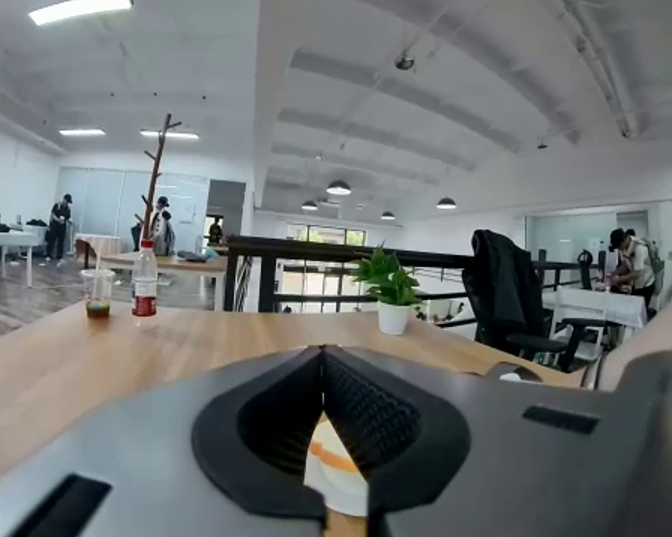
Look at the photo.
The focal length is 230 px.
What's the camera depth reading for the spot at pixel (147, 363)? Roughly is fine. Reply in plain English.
In camera coordinates, the spot at pixel (147, 363) has a depth of 0.4 metres.

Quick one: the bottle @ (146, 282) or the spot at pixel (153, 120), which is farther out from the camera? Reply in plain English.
Of the pair the spot at pixel (153, 120) and the bottle @ (146, 282), the one farther out is the spot at pixel (153, 120).

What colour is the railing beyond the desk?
Black

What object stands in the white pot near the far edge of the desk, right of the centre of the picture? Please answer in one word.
Plant

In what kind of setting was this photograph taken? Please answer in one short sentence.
It was taken in a bright, open indoor workspace with desks.

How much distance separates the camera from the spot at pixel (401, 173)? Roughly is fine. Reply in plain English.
Along the camera's viewing axis, the spot at pixel (401, 173) is 6.3 metres out.

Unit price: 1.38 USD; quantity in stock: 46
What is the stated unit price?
1.38 USD

